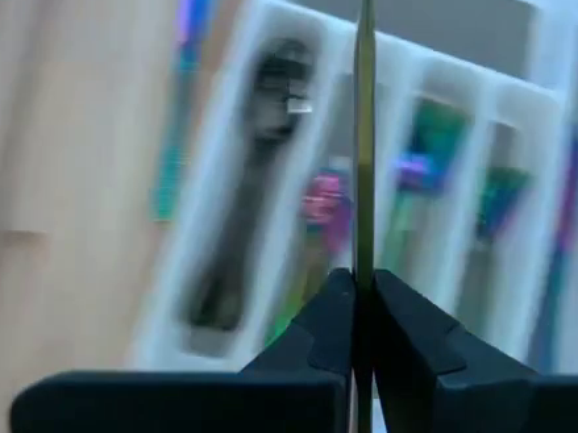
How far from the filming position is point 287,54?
32.4cm

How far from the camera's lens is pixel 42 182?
301mm

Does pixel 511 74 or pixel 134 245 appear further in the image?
pixel 511 74

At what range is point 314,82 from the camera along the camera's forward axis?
0.323m

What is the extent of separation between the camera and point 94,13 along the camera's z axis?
1.062 feet

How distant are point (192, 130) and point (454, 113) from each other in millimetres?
202

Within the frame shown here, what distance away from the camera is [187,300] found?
28.9cm

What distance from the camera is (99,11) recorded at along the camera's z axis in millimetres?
324

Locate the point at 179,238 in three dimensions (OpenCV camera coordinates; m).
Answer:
(-0.074, 0.015, 0.294)

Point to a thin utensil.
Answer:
(365,134)

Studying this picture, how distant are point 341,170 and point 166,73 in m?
0.150

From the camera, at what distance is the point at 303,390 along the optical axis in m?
0.035

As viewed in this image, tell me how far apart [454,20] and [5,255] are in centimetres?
38.8

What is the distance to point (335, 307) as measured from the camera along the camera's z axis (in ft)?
0.267

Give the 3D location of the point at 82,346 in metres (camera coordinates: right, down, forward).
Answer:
(-0.134, 0.085, 0.283)

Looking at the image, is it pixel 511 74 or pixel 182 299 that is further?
pixel 511 74
